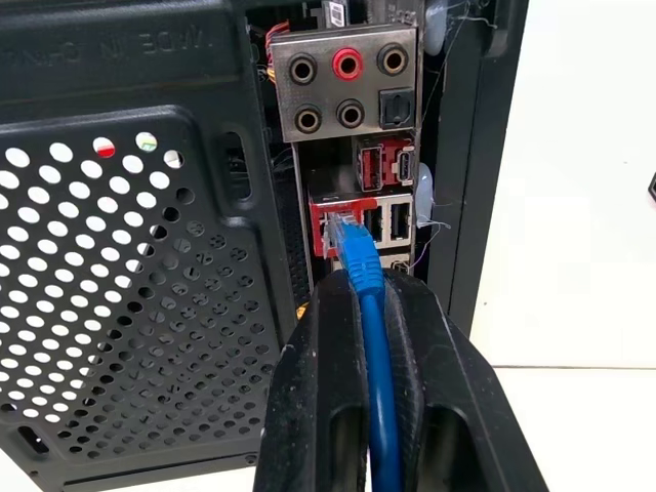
For the spot at 345,85 and the port seen at 320,216, which is farther from the camera?
(1) the port seen at 320,216
(2) the spot at 345,85
(1) the port seen at 320,216
The plug seen at 353,244: more than 20 centimeters from the lens or not?
(1) Yes
(2) No
(2) No
Which has the larger distance to the camera, the spot at 83,381 or the spot at 192,142?
(1) the spot at 83,381
(2) the spot at 192,142
(1) the spot at 83,381
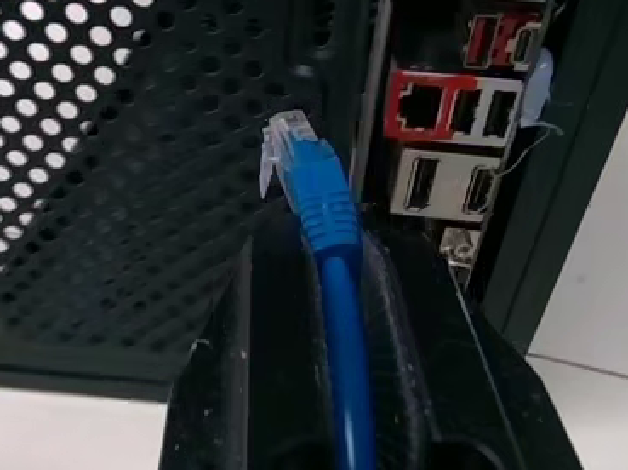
For the spot at 409,240 and the spot at 251,68, which is farther from the camera?
(1) the spot at 409,240
(2) the spot at 251,68
(2) the spot at 251,68
The port seen at 417,106: more than 30 centimeters from the lens or not?
(1) No
(2) Yes
(1) No
Which has the larger distance to the camera, the spot at 46,292 or the spot at 160,142?
(1) the spot at 46,292
(2) the spot at 160,142
(1) the spot at 46,292
